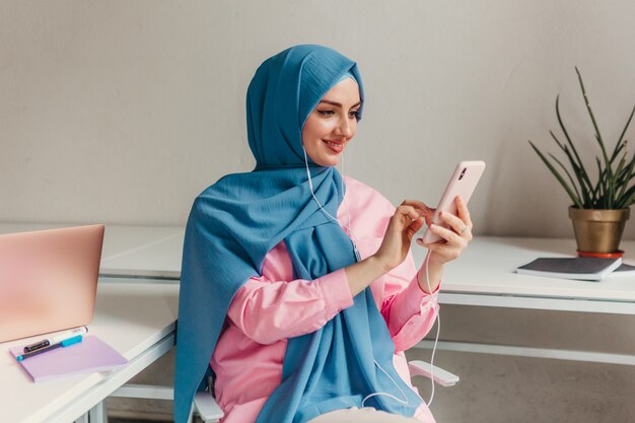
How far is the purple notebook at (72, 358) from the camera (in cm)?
127.5
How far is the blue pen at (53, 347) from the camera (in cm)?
135.0
